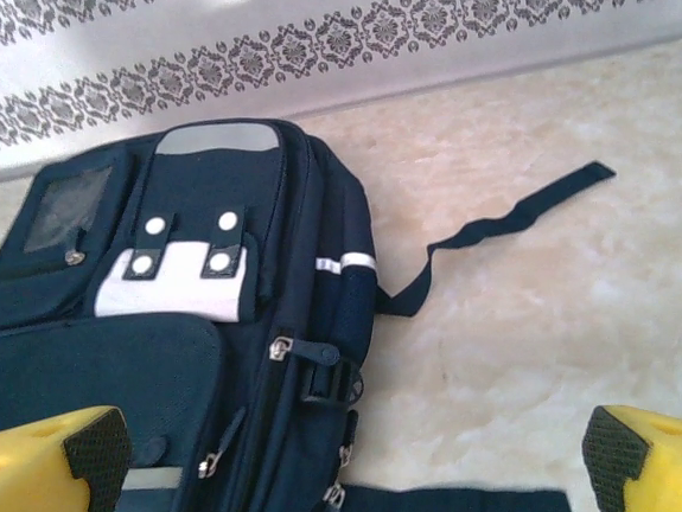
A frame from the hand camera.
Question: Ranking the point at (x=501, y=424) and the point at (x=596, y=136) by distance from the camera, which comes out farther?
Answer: The point at (x=596, y=136), it's more distant.

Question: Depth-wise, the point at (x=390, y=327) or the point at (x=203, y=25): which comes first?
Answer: The point at (x=390, y=327).

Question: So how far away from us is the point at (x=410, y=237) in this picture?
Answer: About 42.7cm from the camera.

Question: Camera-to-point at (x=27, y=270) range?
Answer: Depth: 38.1cm.

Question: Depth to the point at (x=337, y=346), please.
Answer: About 30.8cm from the camera.

